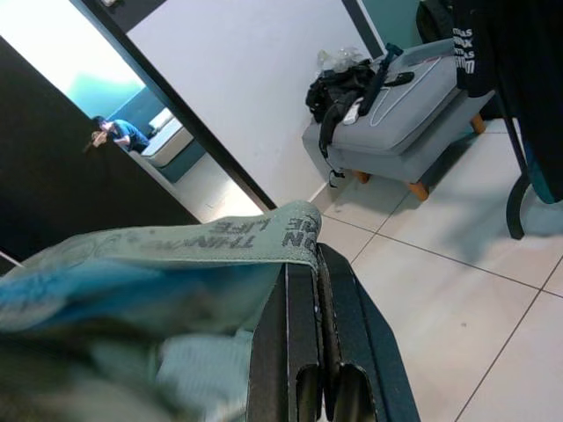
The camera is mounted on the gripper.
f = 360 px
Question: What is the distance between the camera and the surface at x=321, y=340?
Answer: 7.2 cm

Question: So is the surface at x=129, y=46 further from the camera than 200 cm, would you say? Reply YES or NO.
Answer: NO

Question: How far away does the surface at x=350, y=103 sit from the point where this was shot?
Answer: 113.4 cm

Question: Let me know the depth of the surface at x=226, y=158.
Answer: 123.0 cm

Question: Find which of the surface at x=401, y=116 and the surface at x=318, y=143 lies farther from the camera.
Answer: The surface at x=318, y=143

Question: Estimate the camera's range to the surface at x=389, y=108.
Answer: 101.2 cm

